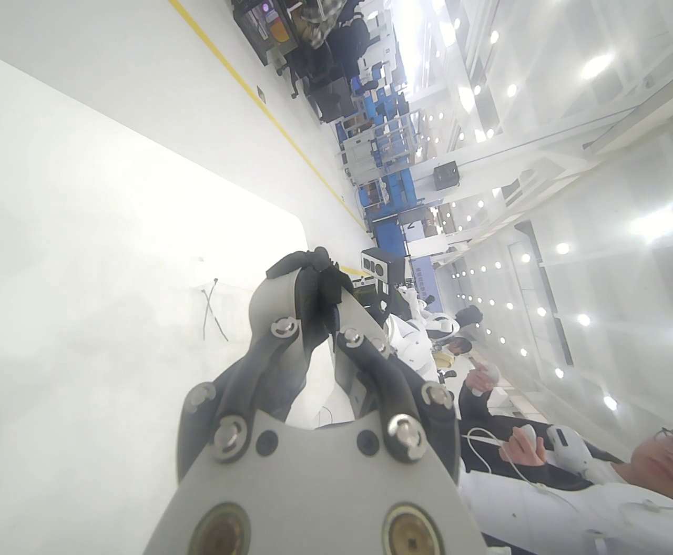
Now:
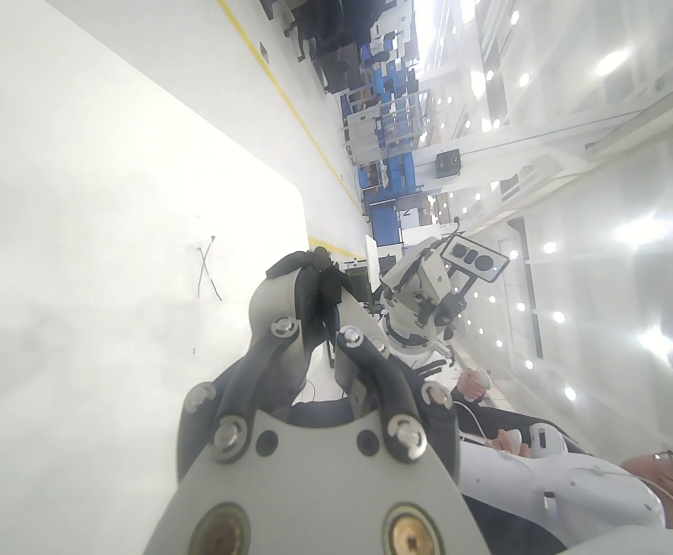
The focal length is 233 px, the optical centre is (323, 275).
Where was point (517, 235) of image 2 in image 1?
[527, 238]
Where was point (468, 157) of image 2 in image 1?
[465, 167]
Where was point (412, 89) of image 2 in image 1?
[403, 111]
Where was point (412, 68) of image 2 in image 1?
[401, 92]
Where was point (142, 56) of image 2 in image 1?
[150, 112]
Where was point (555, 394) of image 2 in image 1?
[593, 405]
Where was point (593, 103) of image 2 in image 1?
[584, 105]
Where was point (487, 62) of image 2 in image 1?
[473, 78]
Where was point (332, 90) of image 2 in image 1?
[326, 119]
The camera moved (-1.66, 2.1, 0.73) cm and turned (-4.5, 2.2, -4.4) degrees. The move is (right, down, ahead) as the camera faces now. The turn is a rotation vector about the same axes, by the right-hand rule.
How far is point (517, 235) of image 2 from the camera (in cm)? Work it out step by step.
Same point in image 1: (527, 238)
Lens distortion: small
With the camera's turn undone = (527, 238) rotated by (4.5, -2.2, 4.4) degrees = (517, 236)
Disparity in y = 236 - 235 = 1 px, too small to triangulate
Estimated depth: about 528.3 cm
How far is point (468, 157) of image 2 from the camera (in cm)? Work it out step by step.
Same point in image 1: (465, 167)
Lens distortion: small
With the camera's turn undone = (465, 167) rotated by (4.5, -2.2, 4.4) degrees = (467, 158)
Disparity in x = 467 - 468 = -1 px, too small to triangulate
Estimated depth: about 481.1 cm
